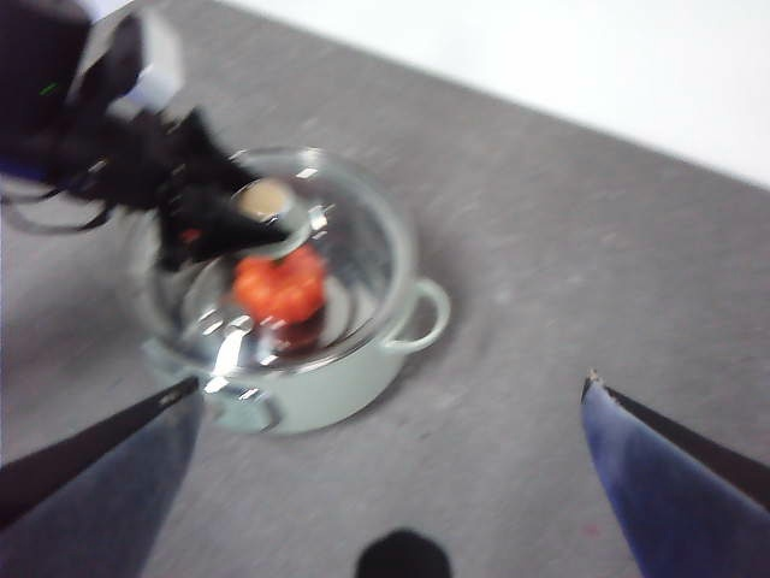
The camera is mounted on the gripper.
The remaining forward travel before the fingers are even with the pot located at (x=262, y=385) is 230 mm.
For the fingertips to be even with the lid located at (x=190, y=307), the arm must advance 363 mm.
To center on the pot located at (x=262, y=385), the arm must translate left.
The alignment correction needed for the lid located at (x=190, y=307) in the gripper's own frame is 194 mm left and 134 mm down.
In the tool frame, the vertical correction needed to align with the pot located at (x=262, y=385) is 139 mm down.
